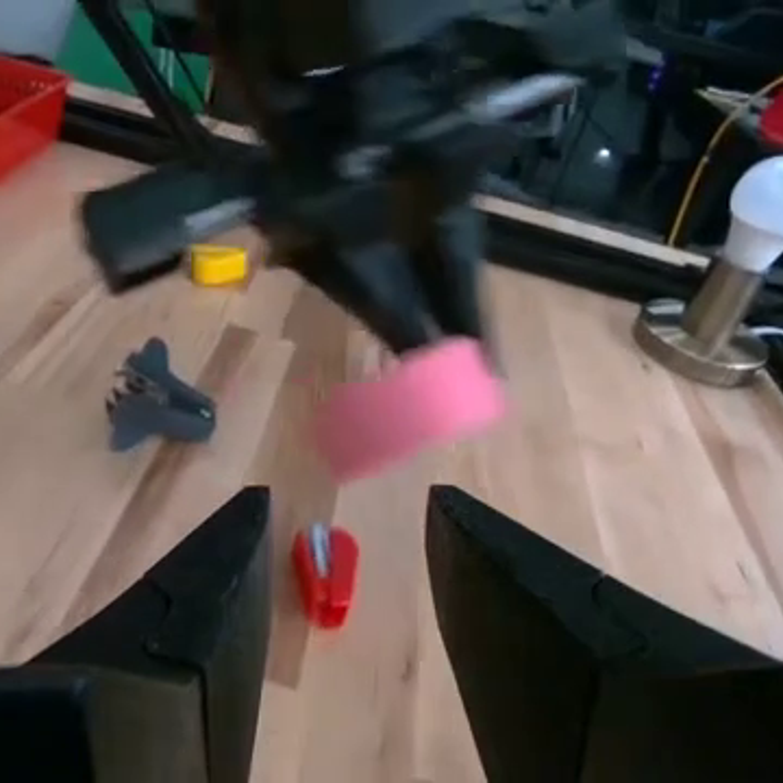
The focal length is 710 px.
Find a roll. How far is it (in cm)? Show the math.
Position in the image: (412, 407)
Endpoints: (389, 363), (422, 448)
Apparent span = sqrt((422 - 389)^2 + (448 - 363)^2) = 91 px
True span: about 2.5 cm
Depth = focal length * true span / apparent span = 710 * 2.5 / 91 = 19.5 cm
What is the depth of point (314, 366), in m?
0.421
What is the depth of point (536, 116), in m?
0.233
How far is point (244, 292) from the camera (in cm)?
47.6
